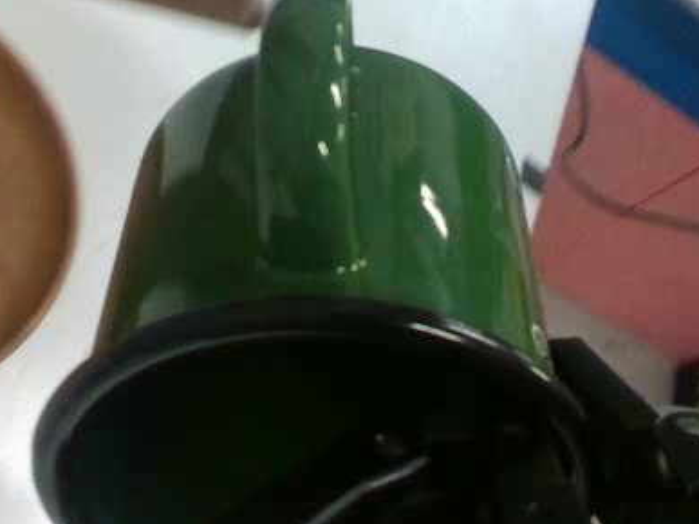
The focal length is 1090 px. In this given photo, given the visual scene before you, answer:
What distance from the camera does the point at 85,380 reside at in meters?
0.142

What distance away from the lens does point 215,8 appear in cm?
19.8

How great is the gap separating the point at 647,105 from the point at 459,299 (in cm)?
88.6

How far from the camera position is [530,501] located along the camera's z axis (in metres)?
0.117

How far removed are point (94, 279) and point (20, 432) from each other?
5.5 cm

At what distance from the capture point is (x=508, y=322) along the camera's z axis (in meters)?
0.146

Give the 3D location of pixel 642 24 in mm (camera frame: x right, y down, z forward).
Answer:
(241, -196, 893)

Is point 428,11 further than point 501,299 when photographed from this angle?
Yes

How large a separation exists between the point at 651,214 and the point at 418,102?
99.5cm

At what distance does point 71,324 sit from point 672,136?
775mm

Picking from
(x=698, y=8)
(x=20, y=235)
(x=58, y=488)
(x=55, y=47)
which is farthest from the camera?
(x=698, y=8)

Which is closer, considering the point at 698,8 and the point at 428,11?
the point at 428,11

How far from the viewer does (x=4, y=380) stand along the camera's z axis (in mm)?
328

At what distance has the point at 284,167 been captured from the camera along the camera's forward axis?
0.432 ft

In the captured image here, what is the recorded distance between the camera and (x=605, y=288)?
4.127ft

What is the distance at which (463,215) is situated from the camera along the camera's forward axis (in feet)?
0.508

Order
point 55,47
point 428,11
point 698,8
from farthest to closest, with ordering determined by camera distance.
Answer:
1. point 698,8
2. point 428,11
3. point 55,47

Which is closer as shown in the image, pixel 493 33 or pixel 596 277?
pixel 493 33

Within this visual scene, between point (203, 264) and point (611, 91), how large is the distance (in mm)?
885

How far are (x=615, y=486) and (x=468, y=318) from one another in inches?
1.29

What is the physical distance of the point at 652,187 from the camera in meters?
1.074

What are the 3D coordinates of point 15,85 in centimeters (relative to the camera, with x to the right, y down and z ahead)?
(-10.9, -5.8, 35.6)

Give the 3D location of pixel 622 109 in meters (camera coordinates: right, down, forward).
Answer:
(0.249, -0.140, 0.992)
